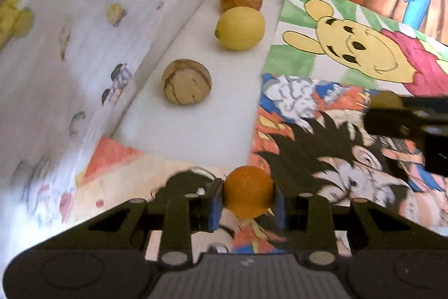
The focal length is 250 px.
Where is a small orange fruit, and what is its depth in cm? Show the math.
Pixel: (248, 193)
Edges: (249, 165), (249, 220)
Apparent size = 220 - 165 = 55 px
Actual size ~ 3.2 cm
Distance = focal length * actual size / apparent size = 250 * 3.2 / 55 = 14.5 cm
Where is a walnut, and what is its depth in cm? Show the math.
Pixel: (186, 81)
Edges: (161, 82), (211, 82)
Apparent size = 211 - 161 = 50 px
Actual size ~ 4.9 cm
Distance = focal length * actual size / apparent size = 250 * 4.9 / 50 = 24.5 cm
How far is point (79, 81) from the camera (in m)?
0.131
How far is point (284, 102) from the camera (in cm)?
26.4
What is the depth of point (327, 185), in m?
0.213
